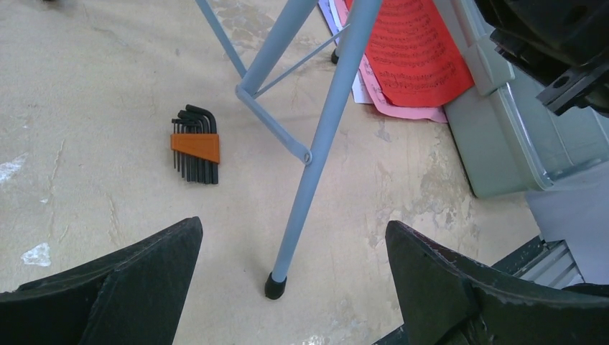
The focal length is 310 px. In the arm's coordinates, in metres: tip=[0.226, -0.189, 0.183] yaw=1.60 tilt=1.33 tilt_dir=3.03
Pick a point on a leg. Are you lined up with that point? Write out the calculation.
Leg: pixel (330, 118)
Going straight down, the gripper lands at: (206, 272)
Gap right in the image ~ 0.033 m
Gap up in the image ~ 0.082 m
Image right, in the arm's axes = (cos(yaw), sin(yaw)) = (cos(1.60), sin(1.60)) = (-0.029, 1.000)
Image up, in the arm's axes = (-sin(yaw), cos(yaw)) = (-1.000, -0.029)
Move = gap right * image right + gap up * image up = 0.033 * (-0.029, 1.000) + 0.082 * (-1.000, -0.029) = (-0.083, 0.031) m
Goal = tip + move = (0.226, -0.189) + (-0.083, 0.031) = (0.143, -0.158) m
Length of the move = sqrt((-0.083)**2 + 0.031**2) = 0.089 m
Lined up (within 0.02 m)? 0.089 >= 0.02, so no
